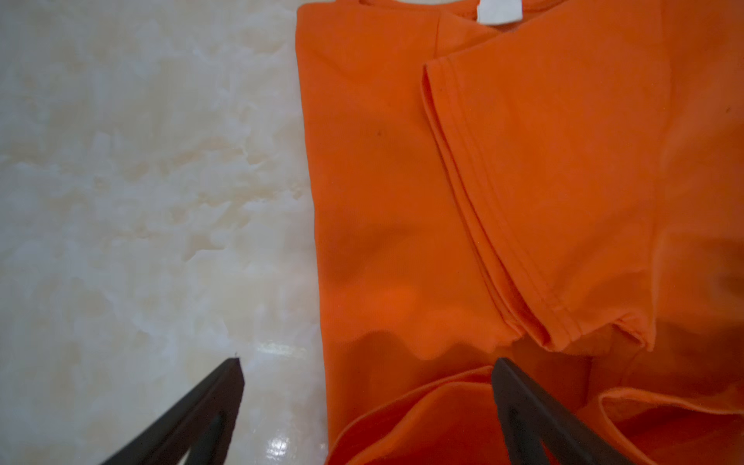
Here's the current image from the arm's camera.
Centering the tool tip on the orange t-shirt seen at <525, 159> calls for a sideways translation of 8.4 centimeters right.
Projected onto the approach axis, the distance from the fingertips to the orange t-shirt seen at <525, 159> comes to 7.8 centimeters.
